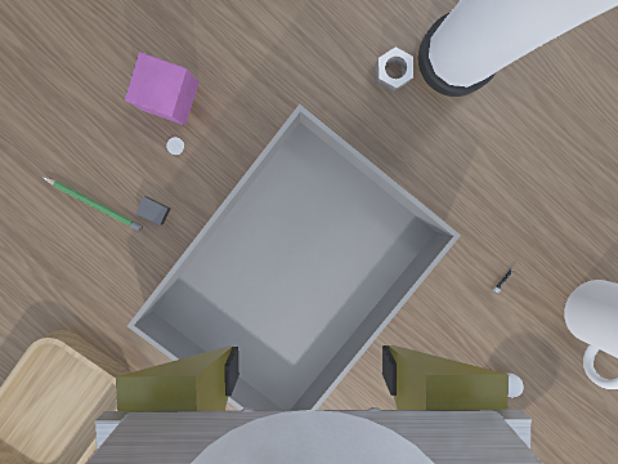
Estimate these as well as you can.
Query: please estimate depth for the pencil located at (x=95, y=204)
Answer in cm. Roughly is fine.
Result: About 46 cm.
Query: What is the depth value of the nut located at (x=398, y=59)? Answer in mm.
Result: About 451 mm.
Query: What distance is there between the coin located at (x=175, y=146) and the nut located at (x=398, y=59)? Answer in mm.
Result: About 274 mm.
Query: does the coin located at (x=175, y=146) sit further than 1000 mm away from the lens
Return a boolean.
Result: False
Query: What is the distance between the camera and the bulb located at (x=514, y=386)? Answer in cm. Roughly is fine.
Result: About 47 cm.
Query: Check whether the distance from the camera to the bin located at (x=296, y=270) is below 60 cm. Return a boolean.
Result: True
